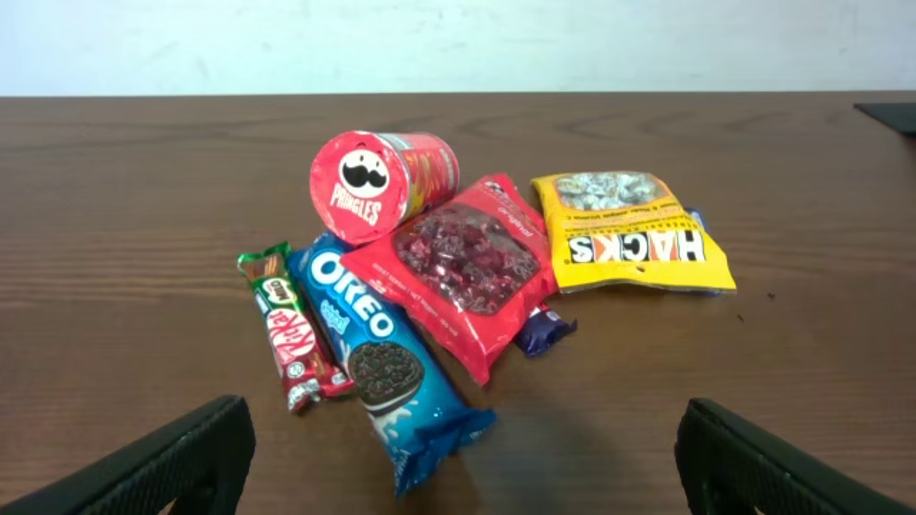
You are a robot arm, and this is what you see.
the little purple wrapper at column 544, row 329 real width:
3.2 centimetres
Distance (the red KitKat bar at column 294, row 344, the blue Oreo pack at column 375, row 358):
6.0 centimetres
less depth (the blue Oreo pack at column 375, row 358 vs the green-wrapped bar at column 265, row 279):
the blue Oreo pack
